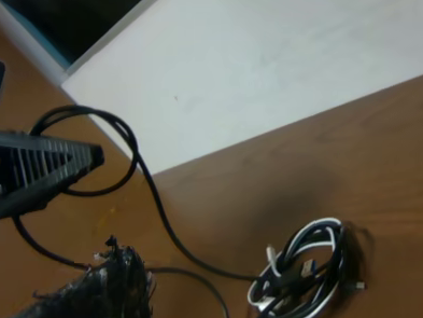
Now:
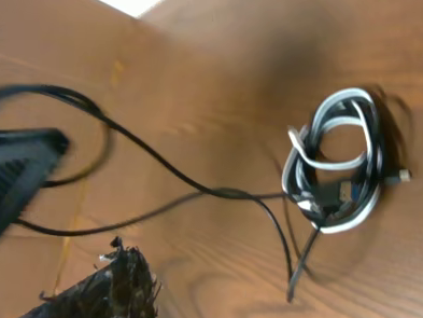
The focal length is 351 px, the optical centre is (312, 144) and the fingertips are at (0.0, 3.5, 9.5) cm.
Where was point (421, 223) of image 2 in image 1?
out of view
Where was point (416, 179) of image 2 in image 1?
[370, 288]
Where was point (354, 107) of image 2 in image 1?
[327, 230]
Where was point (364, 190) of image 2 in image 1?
[322, 286]
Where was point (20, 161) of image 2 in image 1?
[64, 156]
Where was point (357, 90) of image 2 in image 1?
[332, 218]
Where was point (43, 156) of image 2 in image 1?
[82, 159]
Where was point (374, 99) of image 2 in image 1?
[344, 228]
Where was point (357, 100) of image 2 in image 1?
[330, 225]
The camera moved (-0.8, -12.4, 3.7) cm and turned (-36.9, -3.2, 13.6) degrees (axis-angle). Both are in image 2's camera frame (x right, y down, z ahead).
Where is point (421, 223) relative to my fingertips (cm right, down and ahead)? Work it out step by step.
Same point in image 1: out of view, so can't triangulate
Depth by eye ~ 26.6 cm
Right of the camera = (x - centre x) * depth / focal length = (421 - 312) * 26.6 / 351 = 8.3 cm
Down from the camera = (y - centre y) * depth / focal length = (223 - 144) * 26.6 / 351 = 6.0 cm
From the fingertips = (right, down, depth) - fingertips = (8.3, 6.0, 26.6) - (0.0, 3.5, 9.5) = (8.3, 2.5, 17.1) cm
Would closing now pinch that exact spot? no
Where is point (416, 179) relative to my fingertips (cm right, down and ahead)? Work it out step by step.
Same point in image 1: (370, 288)
Lens distortion: small
Without the rotation = (370, 288) rotated by (36.9, 3.2, -13.6) degrees = (393, 35)
Shift in y = 35 - 179 = -144 px
Pixels from centre = 35 - 144 = -109 px
Depth = (focal length * move down - pixels from centre * move ahead) / shift = (351 * (-12.4) - (-109) * 3.7) / (-144) = (-4352.4 - (-403.3)) / (-144) = -3949.1 / (-144) = 27.4 cm
Right of the camera = (x - centre x) * depth / focal length = (416 - 312) * 27.4 / 351 = 8.1 cm
Down from the camera = (y - centre y) * depth / focal length = (179 - 144) * 27.4 / 351 = 2.7 cm
From the fingertips = (right, down, depth) - fingertips = (8.1, 2.7, 27.4) - (0.0, 3.5, 9.5) = (8.1, -0.8, 17.9) cm
Would closing now pinch that exact spot? no
